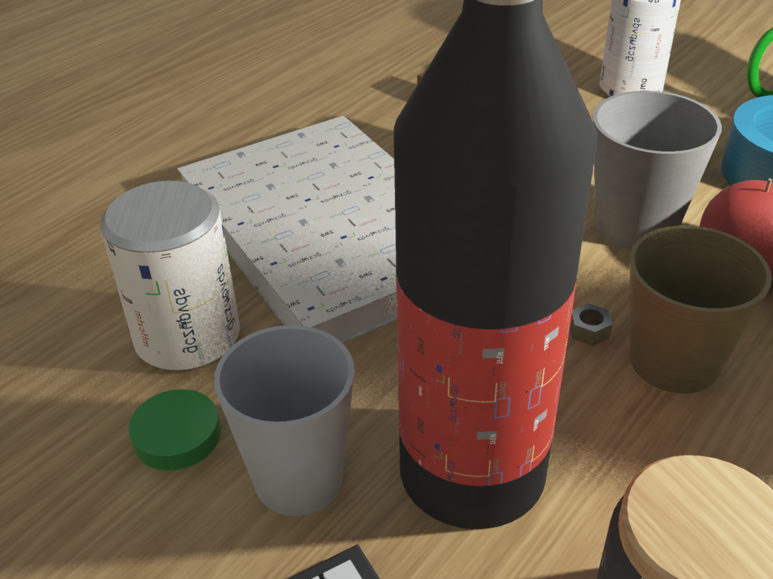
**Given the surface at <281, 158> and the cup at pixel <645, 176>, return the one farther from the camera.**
Looks like the surface at <281, 158>.

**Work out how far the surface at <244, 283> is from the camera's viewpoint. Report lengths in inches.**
26.7 in.

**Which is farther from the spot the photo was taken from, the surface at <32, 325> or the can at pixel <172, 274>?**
The surface at <32, 325> is farther.

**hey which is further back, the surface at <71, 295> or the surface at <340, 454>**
The surface at <71, 295> sits farther back.

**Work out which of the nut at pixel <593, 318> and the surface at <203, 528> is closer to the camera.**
That's the surface at <203, 528>.

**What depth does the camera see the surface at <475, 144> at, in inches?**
Its depth is about 14.0 in.

